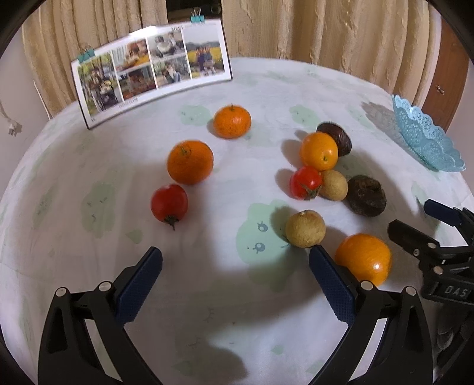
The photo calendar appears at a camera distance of 0.243 m.
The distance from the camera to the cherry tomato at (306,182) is 0.128 m.
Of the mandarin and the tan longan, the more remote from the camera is the mandarin.
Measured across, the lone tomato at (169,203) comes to 0.029 m.
